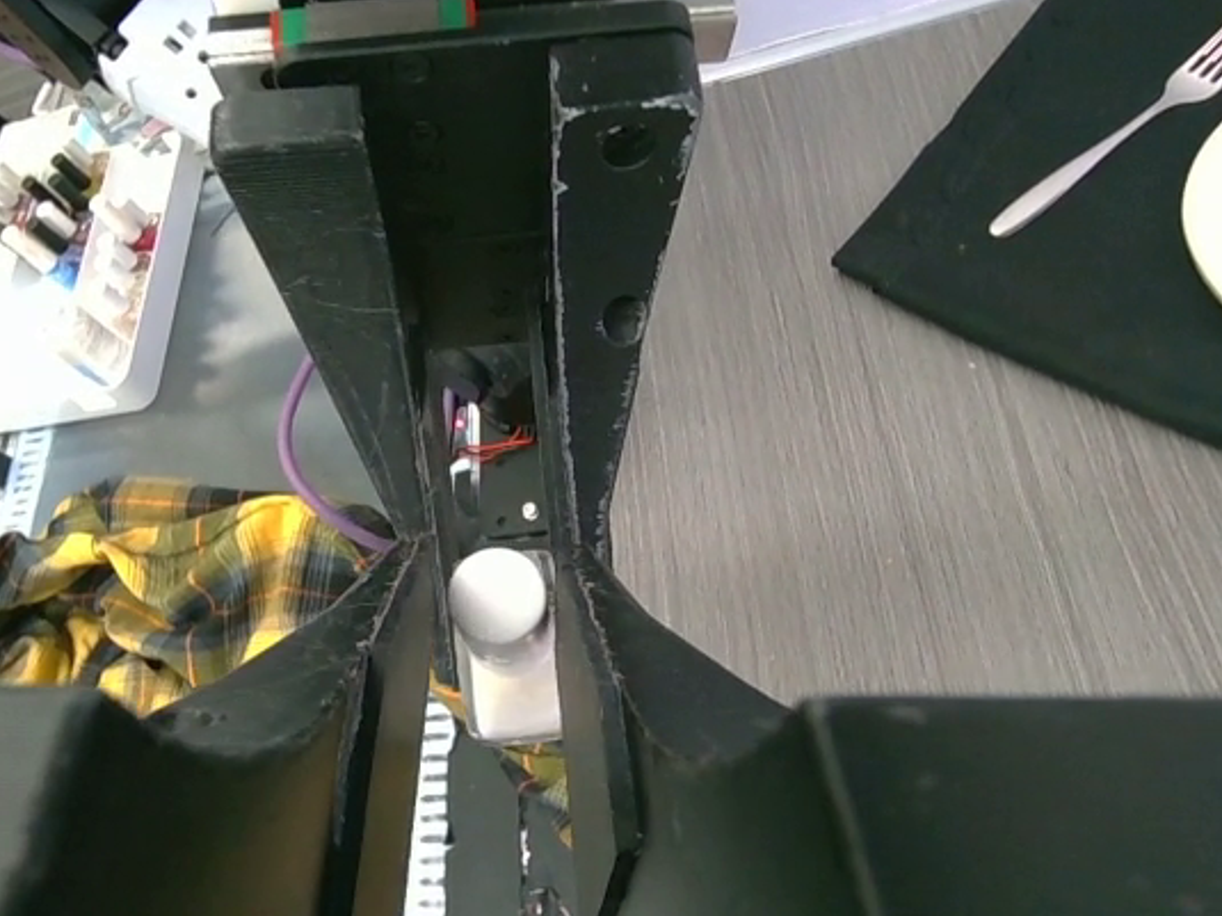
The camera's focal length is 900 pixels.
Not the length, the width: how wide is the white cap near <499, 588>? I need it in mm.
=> It's about 16 mm across.
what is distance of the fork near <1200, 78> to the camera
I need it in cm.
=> Approximately 51.6 cm.
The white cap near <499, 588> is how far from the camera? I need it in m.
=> Somewhere near 0.141 m.
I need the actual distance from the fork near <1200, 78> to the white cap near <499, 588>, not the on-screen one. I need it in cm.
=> Estimated: 60.1 cm.
